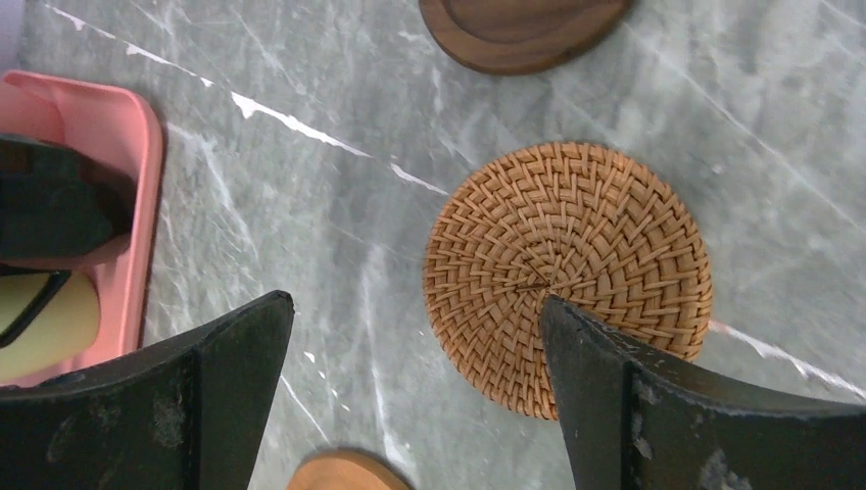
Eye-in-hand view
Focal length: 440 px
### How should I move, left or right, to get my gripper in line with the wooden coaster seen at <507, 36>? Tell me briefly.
Confirmed: right.

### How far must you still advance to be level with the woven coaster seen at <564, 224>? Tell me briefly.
About 17 millimetres, forward only.

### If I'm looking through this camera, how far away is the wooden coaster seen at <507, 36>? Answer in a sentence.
The camera is 159 millimetres from the wooden coaster seen at <507, 36>.

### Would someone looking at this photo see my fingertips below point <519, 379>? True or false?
False.

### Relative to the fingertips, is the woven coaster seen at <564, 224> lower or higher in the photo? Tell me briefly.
The woven coaster seen at <564, 224> is higher in the photo.

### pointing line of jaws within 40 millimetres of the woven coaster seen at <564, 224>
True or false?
false

